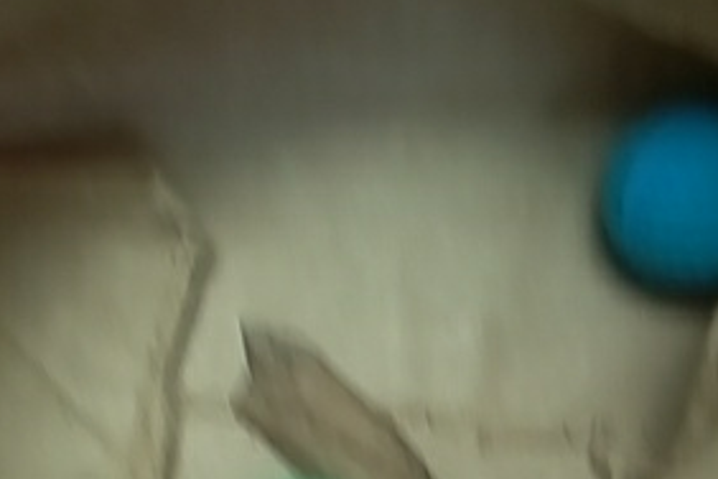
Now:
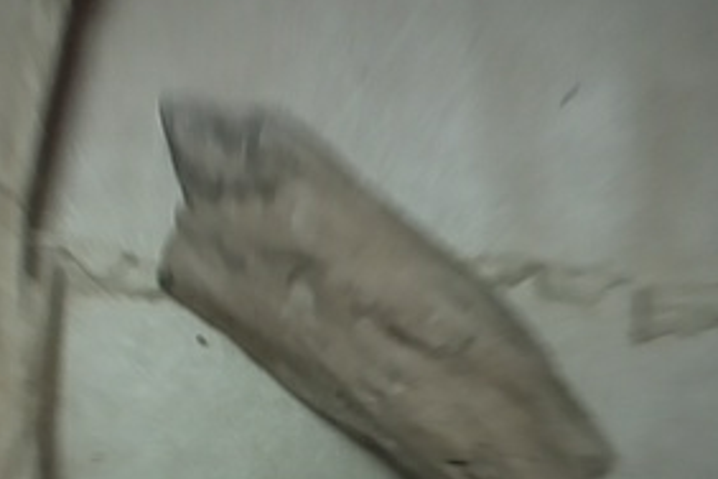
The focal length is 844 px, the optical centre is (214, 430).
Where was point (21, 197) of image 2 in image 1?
[165, 366]
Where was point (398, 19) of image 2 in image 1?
[361, 283]
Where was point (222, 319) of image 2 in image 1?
[264, 432]
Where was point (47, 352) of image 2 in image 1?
[171, 443]
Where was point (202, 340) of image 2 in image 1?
[253, 442]
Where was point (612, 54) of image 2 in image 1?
[470, 306]
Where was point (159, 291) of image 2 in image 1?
[233, 417]
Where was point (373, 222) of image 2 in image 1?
[339, 392]
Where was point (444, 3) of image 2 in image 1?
[385, 276]
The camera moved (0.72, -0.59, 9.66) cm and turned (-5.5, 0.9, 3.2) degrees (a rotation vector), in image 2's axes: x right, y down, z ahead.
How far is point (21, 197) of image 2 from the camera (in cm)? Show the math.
In image 1: (165, 366)
Lens distortion: small
With the camera's turn undone = (165, 366) rotated by (5.5, -0.9, -3.2) degrees = (145, 287)
Parallax in x = 145 − 21 = 124 px
Pixels from centre = 145 − 214 = -69 px
Depth = (focal length × move right − pixels from centre × move ahead) ÷ parallax = (844 × 0.72 − (-69) × 9.66) ÷ 124 = (607.68 − (-666.54)) ÷ 124 = 1274.22 ÷ 124 = 10.3 cm
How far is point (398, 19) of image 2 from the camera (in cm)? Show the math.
In image 1: (361, 283)
Lens distortion: too large to triangulate
Estimated depth ≈ 10.2 cm
